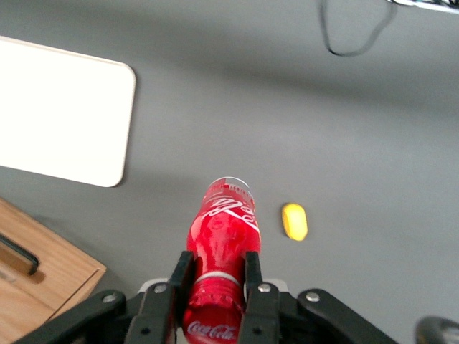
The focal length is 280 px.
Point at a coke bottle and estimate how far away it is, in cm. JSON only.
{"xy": [224, 216], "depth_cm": 18.2}
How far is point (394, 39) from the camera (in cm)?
55.5
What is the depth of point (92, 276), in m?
0.610
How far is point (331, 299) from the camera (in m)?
0.100
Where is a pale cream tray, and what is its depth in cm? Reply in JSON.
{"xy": [58, 115], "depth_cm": 59.0}
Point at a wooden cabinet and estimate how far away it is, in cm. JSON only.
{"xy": [36, 287], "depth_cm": 50.5}
